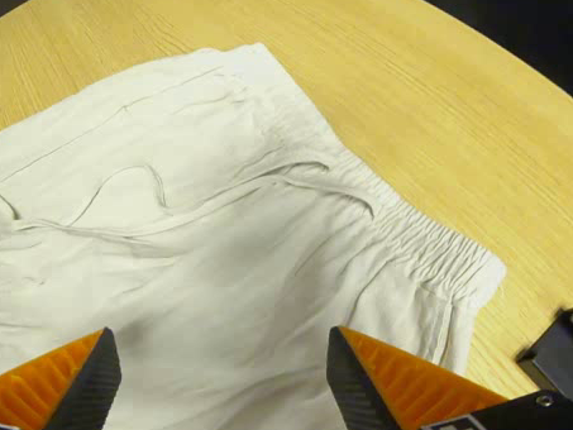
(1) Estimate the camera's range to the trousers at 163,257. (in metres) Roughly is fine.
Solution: 0.24 m
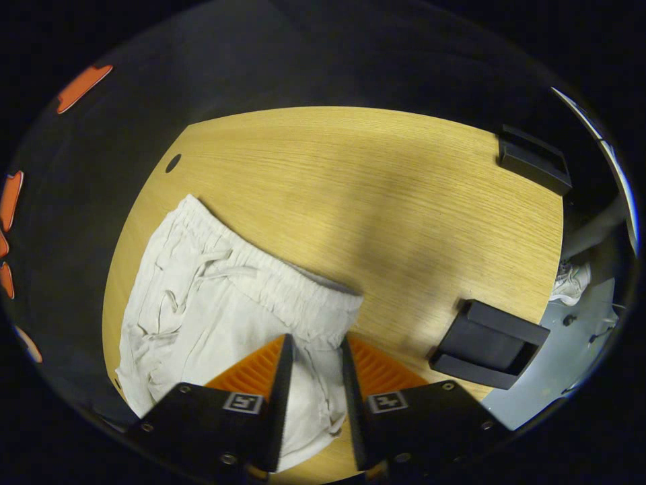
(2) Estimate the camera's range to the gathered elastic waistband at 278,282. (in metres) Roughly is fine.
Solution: 0.16 m
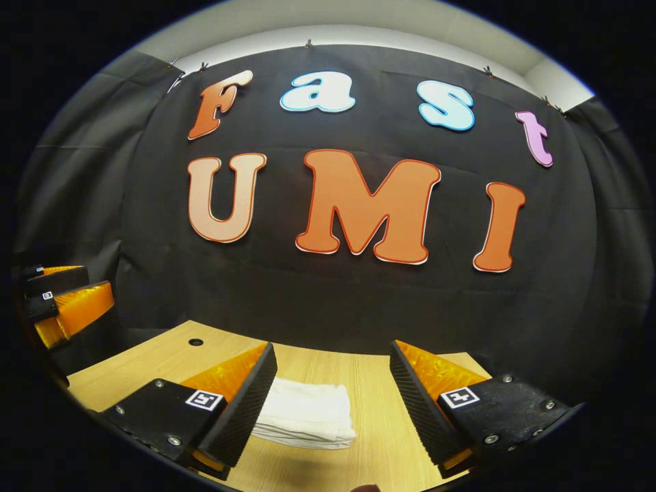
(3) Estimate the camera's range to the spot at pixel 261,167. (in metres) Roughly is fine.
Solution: 0.58 m
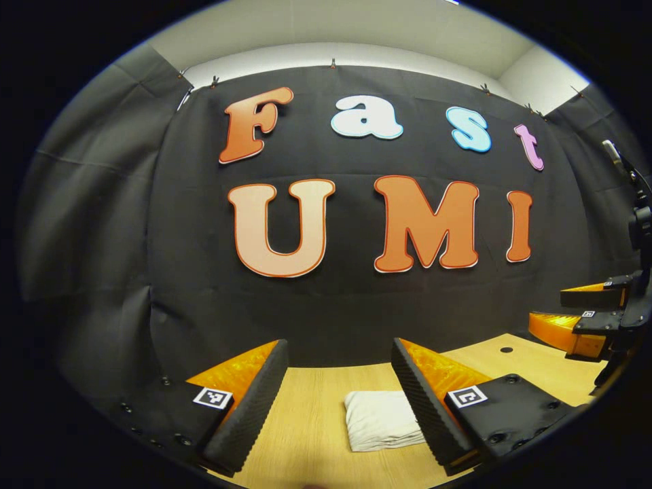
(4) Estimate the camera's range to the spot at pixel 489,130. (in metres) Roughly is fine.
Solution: 0.65 m
